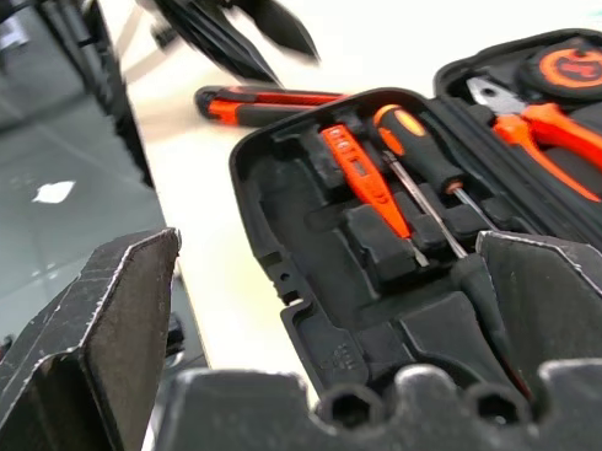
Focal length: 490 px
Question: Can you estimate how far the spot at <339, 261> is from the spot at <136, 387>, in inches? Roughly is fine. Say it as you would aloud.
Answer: eight inches

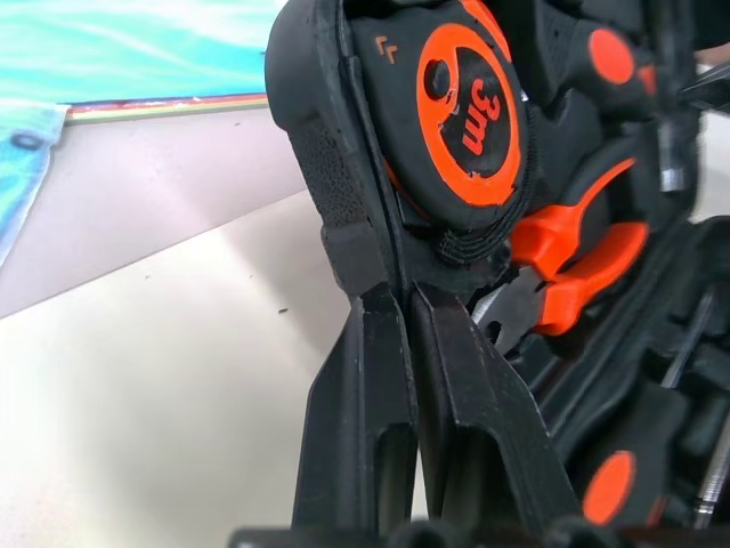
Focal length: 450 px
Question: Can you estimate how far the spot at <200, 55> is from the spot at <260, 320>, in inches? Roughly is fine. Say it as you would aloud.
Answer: nine inches

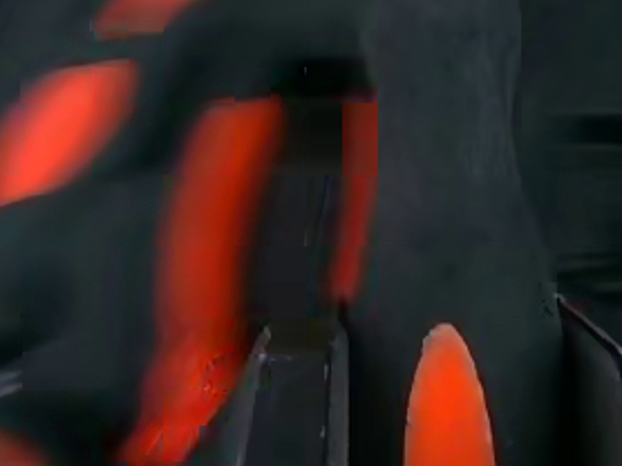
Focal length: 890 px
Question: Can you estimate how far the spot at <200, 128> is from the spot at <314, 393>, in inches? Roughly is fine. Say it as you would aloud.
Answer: five inches

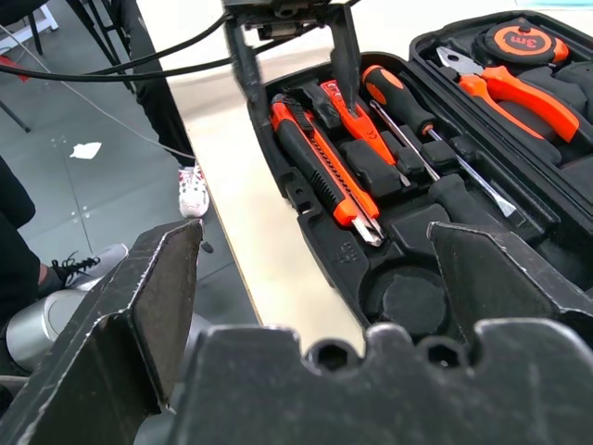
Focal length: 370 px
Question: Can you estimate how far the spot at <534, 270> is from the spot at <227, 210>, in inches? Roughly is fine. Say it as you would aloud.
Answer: eight inches

